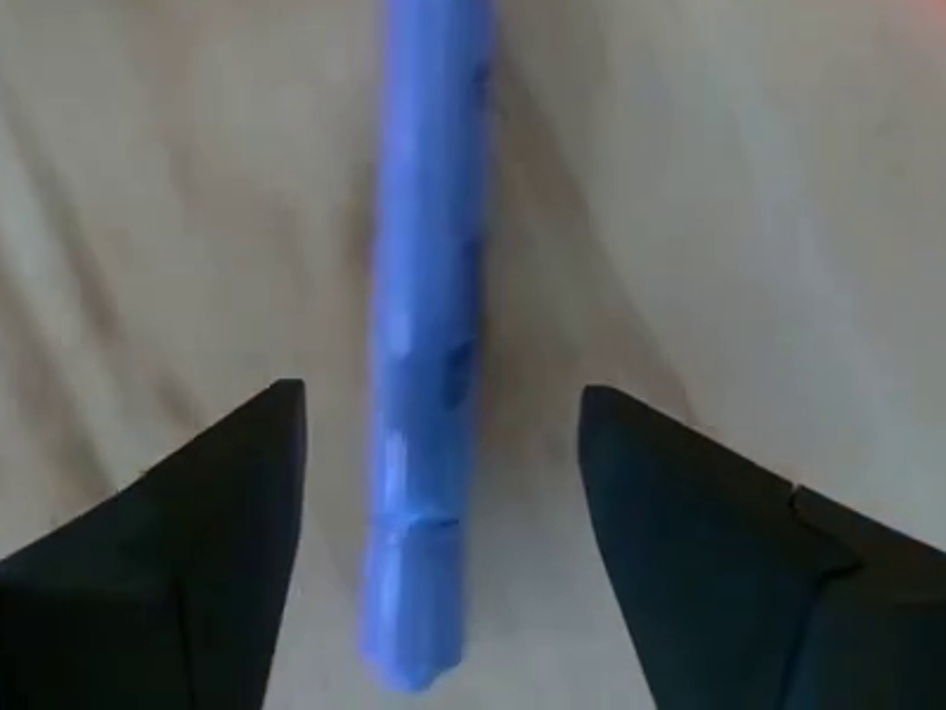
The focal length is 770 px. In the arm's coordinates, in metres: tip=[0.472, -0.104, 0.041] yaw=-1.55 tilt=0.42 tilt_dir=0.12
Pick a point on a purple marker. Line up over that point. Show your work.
Purple marker: at (426, 282)
Spot straight below the gripper: (457, 421)
Offset right in the image ≈ -0.005 m
Offset up in the image ≈ 0.020 m
Image right, in the arm's axes = (cos(yaw), sin(yaw)) = (cos(-1.55), sin(-1.55)) = (0.021, -1.000)
Image up, in the arm's axes = (-sin(yaw), cos(yaw)) = (1.000, 0.021)
Move = offset right × image right + offset up × image up = -0.005 × (0.021, -1.000) + 0.020 × (1.000, 0.021) = (0.020, 0.005) m
Goal = tip + move = (0.472, -0.104) + (0.020, 0.005) = (0.492, -0.099) m
Distance to move = √(0.020² + 0.005²) = 0.021 m
Lined up before moving (within 0.02 m)? 0.021 ≥ 0.02, so no
